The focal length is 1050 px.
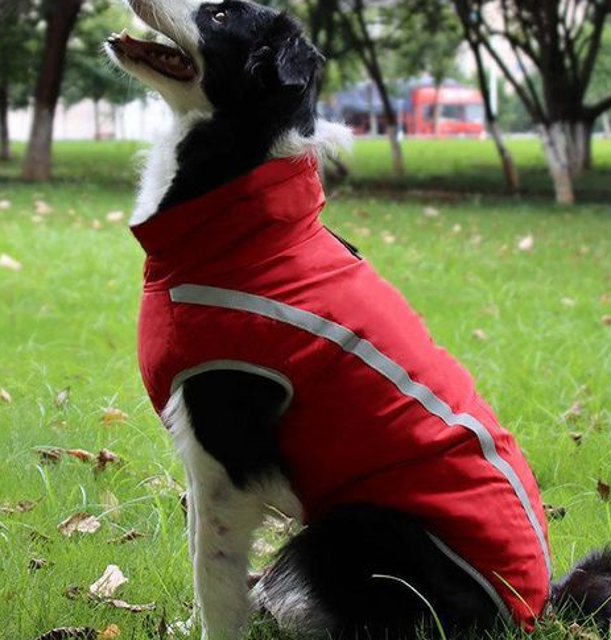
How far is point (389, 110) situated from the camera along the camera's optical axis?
1433cm

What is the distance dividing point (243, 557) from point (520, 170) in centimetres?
1219

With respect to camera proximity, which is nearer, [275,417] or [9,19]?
[275,417]

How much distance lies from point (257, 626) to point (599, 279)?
4.38 m

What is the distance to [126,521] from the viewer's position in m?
2.71

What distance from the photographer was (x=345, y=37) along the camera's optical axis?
14.6 m

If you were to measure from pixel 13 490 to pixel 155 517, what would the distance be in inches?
16.7

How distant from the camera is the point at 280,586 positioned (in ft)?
6.60

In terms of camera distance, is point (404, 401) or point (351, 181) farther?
point (351, 181)

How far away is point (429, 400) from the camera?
74.8 inches

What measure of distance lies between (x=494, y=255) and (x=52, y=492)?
4.45 metres

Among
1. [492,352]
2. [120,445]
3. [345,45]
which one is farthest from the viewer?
[345,45]

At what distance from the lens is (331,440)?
1.89 metres

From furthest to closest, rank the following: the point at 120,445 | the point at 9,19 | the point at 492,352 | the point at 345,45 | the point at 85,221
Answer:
1. the point at 345,45
2. the point at 9,19
3. the point at 85,221
4. the point at 492,352
5. the point at 120,445

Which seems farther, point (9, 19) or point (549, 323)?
point (9, 19)

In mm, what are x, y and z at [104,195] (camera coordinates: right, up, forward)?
(-1911, 1182, 10006)

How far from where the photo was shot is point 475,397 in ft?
6.59

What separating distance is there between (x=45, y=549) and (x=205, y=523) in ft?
2.29

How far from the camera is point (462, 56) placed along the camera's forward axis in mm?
13997

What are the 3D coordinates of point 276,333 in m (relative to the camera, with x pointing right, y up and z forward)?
(-0.05, -0.02, 1.83)

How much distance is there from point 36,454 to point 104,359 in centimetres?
109

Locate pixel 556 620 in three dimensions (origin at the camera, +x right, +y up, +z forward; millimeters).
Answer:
(487, -584, 2020)

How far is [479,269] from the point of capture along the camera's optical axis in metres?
6.11
